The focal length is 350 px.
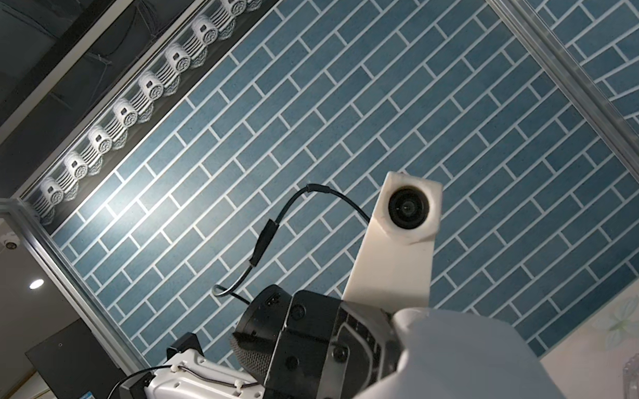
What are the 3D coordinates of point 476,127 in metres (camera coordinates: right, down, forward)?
(0.312, -0.131, 0.700)

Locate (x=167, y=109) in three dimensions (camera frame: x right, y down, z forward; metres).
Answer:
(-0.320, -0.174, 0.761)

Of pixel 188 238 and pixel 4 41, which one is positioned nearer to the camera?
pixel 188 238

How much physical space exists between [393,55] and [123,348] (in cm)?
80.1

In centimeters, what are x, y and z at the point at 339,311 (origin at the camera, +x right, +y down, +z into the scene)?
(1.1, 5.6, 18.1)

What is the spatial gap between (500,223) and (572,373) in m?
0.267

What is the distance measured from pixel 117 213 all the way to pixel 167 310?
222 millimetres

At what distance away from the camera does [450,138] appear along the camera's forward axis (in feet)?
2.311

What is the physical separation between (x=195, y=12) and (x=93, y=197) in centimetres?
42.6

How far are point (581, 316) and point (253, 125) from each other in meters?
0.743

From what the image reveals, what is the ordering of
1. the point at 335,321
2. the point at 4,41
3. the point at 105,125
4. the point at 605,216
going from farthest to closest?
the point at 4,41 → the point at 105,125 → the point at 605,216 → the point at 335,321

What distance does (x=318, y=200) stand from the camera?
725 millimetres

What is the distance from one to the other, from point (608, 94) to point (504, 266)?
0.347 metres

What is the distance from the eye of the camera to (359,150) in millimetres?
720

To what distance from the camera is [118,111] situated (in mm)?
770

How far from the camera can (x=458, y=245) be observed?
697 mm

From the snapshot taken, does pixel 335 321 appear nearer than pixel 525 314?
Yes

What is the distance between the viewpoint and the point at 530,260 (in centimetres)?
68.1

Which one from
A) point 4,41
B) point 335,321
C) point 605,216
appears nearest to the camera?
point 335,321

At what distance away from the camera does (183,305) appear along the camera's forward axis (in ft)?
2.448

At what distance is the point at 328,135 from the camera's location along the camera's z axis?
72.7 centimetres

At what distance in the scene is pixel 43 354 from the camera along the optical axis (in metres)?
0.782

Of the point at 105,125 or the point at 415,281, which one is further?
the point at 105,125
